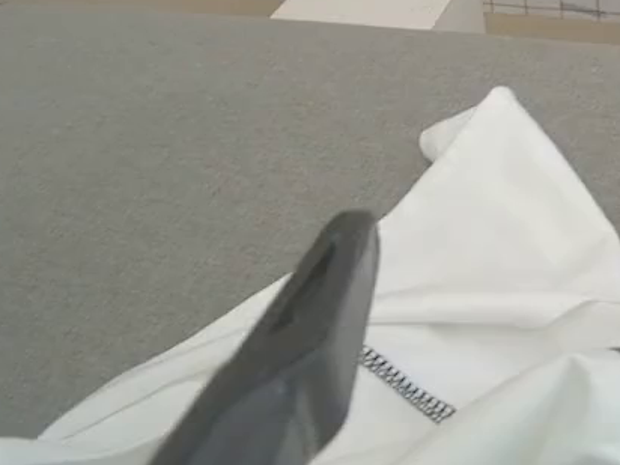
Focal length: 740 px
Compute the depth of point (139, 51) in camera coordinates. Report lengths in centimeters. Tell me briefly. Its depth is about 51.0 cm.
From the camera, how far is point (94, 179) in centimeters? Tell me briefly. Maybe 41.1 cm.
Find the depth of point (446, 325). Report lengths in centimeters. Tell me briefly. Approximately 27.4 cm.
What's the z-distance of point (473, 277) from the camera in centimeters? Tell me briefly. It's roughly 28.3 cm from the lens.
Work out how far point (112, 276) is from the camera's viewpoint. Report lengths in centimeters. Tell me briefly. Its depth is about 35.4 cm.
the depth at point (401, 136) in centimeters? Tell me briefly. It's roughly 37.1 cm from the lens.
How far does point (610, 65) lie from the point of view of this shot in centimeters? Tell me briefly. Close to 37.9 cm.
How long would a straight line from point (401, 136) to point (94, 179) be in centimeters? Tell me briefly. ~15.8 cm
